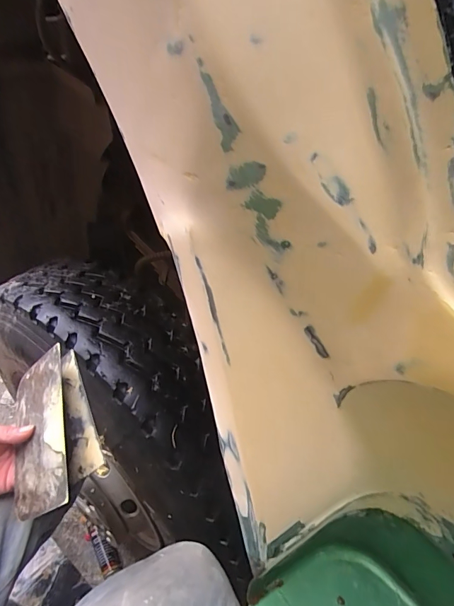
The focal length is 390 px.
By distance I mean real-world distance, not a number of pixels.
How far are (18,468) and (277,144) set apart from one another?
0.460 metres

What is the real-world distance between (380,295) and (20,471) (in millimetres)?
442

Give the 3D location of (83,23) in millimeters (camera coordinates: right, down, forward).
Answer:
(-85, -161, 238)

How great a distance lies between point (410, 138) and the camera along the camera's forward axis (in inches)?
8.58

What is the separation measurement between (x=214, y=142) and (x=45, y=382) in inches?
14.87

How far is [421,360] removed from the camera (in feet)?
0.877

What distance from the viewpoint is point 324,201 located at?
0.231 m

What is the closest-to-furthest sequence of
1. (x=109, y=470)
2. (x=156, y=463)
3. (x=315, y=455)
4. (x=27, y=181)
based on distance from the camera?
(x=315, y=455)
(x=156, y=463)
(x=109, y=470)
(x=27, y=181)

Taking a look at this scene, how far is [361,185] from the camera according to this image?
0.232 meters

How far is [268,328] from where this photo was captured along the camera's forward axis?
27.9 cm

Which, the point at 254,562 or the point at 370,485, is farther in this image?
the point at 370,485

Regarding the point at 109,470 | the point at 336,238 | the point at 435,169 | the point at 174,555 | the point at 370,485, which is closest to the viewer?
the point at 435,169

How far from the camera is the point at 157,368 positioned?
70.9 cm

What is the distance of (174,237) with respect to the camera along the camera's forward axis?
25.8 centimetres

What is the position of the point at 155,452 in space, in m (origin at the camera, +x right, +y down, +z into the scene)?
(-0.130, 0.270, 0.673)

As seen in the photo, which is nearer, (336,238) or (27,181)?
(336,238)

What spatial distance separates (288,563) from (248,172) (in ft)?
1.584

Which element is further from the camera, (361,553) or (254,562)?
(361,553)

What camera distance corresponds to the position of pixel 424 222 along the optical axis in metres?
0.233

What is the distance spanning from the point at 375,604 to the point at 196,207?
1.661 ft

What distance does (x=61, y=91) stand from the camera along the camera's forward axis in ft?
3.055

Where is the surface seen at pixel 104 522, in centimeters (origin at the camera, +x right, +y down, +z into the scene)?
(-29.6, 52.8, 88.4)

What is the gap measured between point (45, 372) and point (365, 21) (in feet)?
1.490
